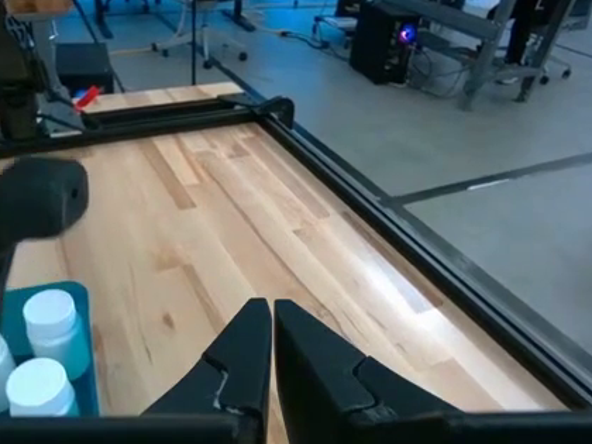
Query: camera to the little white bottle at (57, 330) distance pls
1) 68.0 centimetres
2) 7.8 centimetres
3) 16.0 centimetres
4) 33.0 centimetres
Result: 4)
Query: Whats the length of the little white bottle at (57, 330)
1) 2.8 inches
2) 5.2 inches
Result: 1)
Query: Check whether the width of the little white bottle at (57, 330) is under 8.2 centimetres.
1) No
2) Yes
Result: 2)
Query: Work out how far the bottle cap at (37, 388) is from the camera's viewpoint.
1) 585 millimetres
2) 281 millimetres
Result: 2)
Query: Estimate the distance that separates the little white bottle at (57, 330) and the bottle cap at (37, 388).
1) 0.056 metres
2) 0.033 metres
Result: 1)
